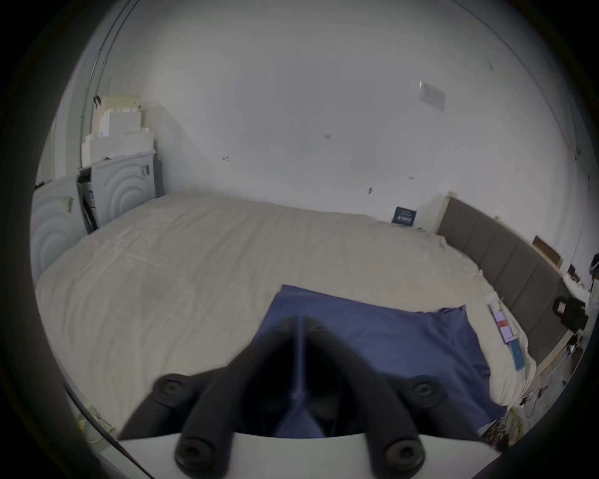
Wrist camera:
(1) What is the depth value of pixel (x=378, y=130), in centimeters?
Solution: about 87.2 cm
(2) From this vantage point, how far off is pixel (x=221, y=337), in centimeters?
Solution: about 29.9 cm
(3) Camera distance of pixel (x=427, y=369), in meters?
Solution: about 0.256 m
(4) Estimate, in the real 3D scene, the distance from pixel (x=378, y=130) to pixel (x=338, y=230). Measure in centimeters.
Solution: about 69.1 cm
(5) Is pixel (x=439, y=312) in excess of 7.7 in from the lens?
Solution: yes
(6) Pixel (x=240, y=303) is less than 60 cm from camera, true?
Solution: yes
